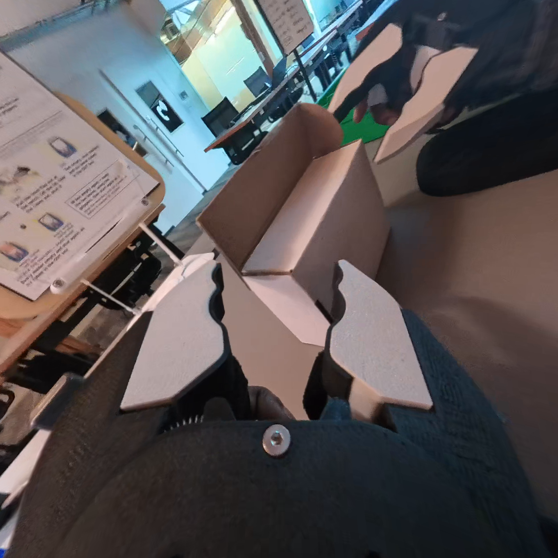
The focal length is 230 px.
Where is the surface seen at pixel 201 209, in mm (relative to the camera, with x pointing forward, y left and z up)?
(4413, 1460, 1318)

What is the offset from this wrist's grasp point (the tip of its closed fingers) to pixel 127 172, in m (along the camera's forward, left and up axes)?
(0.298, 0.284, 0.192)

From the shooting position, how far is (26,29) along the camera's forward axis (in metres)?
2.95

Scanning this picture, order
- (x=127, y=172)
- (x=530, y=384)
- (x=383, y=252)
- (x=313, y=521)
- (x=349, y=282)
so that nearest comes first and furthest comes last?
1. (x=313, y=521)
2. (x=349, y=282)
3. (x=530, y=384)
4. (x=383, y=252)
5. (x=127, y=172)

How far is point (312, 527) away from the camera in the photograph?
39mm

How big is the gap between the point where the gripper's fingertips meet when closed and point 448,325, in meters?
0.13

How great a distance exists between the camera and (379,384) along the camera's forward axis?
0.209 ft

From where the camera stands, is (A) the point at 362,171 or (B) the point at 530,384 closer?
(B) the point at 530,384

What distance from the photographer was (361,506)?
4.1 cm

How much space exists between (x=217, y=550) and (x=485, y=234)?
0.841 ft

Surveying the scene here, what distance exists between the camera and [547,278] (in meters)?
0.15

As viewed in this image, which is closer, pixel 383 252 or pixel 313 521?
pixel 313 521

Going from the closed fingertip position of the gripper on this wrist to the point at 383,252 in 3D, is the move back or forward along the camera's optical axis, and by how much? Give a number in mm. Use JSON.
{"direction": "forward", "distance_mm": 105}

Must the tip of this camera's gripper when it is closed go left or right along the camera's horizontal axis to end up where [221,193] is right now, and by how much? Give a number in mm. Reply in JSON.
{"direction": "left", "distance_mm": 37}

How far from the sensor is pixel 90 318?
12.450 ft

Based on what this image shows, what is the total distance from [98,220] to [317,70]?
4.39 meters

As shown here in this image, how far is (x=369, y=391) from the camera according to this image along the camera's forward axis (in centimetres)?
6.2

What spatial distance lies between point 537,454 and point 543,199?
7.42 inches

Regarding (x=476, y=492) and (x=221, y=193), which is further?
(x=221, y=193)

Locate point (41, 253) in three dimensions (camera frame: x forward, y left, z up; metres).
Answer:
(0.363, 0.369, 0.039)

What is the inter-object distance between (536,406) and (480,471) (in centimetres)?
12.2

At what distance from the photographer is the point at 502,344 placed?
14.6cm

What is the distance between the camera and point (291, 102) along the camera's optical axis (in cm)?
297.9

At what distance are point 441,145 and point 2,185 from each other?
0.61 metres

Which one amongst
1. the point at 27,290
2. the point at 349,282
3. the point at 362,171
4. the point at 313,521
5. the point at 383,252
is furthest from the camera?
the point at 27,290

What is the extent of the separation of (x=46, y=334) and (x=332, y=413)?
1.80 meters

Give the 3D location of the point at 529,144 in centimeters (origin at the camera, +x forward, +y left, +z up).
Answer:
(20.5, -21.9, 11.7)
